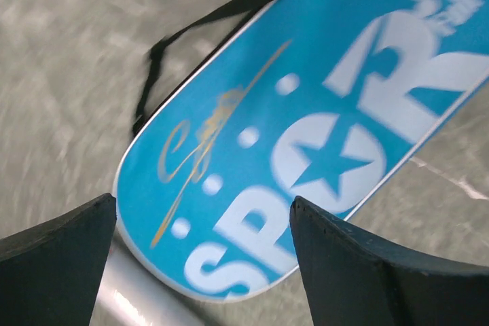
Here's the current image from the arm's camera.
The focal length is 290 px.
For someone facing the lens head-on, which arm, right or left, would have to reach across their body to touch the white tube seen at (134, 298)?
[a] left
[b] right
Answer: [a] left
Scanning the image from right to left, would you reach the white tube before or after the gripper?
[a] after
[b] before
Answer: [a] after
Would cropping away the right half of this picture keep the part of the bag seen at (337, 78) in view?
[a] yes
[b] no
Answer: [b] no
